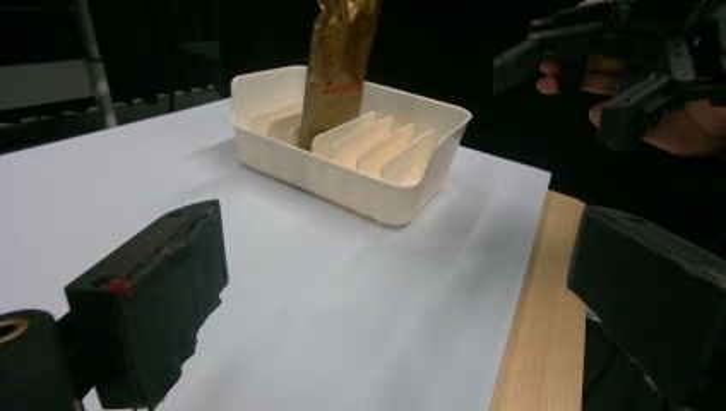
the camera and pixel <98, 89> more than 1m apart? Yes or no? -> Yes
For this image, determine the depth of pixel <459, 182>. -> Around 0.463m
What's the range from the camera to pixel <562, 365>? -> Around 0.271m
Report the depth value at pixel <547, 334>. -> Around 0.295m
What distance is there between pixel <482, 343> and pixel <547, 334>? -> Around 0.076m
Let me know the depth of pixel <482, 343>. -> Around 0.256m
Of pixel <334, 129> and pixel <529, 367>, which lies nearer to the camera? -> Pixel <529, 367>
